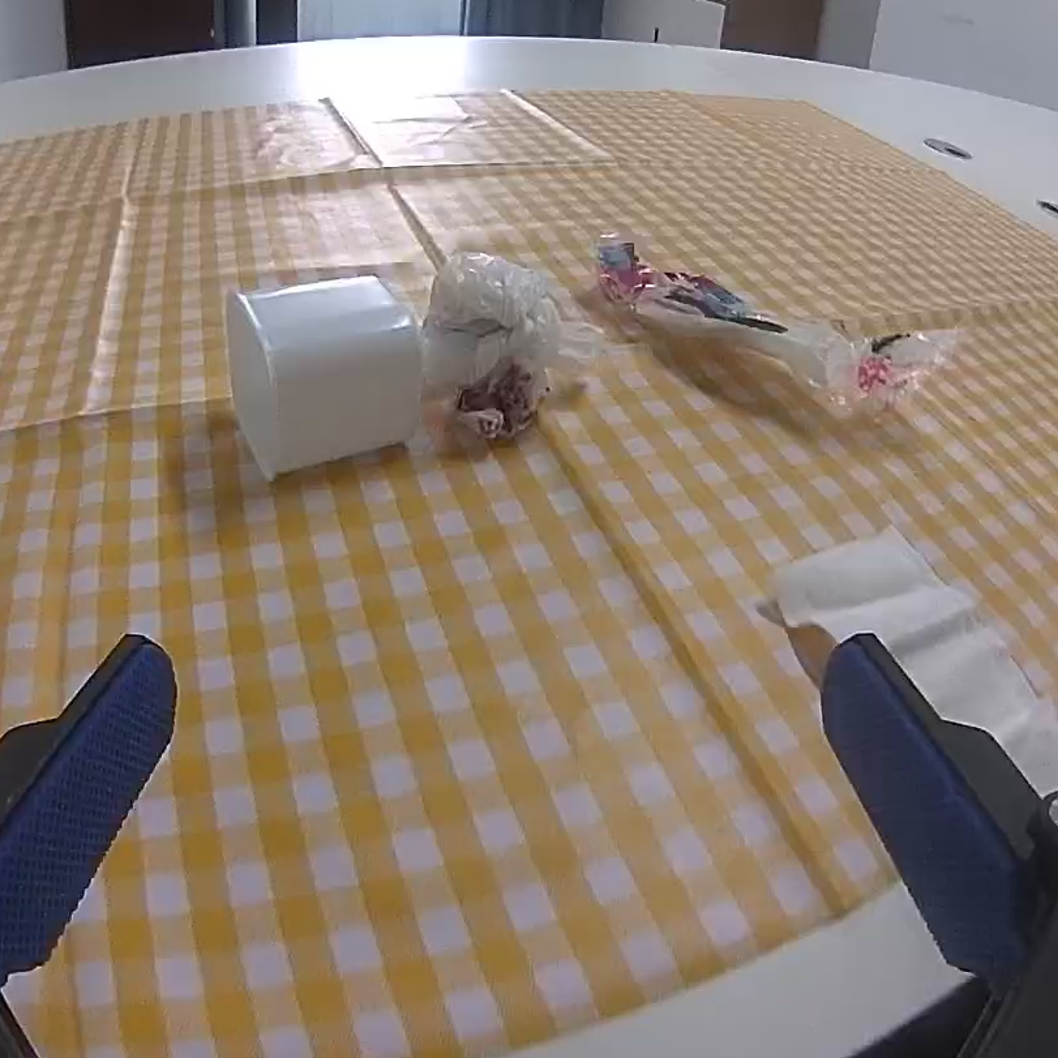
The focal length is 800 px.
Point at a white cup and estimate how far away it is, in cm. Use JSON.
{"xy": [322, 355], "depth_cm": 26.6}
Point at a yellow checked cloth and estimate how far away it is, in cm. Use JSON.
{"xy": [502, 772], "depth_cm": 20.0}
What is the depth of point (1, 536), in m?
0.25
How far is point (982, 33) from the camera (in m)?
2.18
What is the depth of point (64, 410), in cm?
31.1
